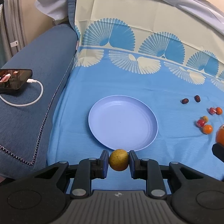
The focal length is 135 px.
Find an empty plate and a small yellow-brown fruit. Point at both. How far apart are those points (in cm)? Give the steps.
Empty plate: pixel (123, 125), depth: about 38.8 cm
Small yellow-brown fruit: pixel (119, 159), depth: about 12.6 cm
Offset across the image: about 2.7 cm
Depth offset = 38.8 - 12.6 = 26.2 cm
Straight-line distance = sqrt(offset across the image^2 + depth offset^2) = sqrt(2.7^2 + 26.2^2) = 26.3 cm
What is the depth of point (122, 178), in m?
0.298
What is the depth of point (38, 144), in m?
0.261
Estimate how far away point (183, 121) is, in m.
0.440
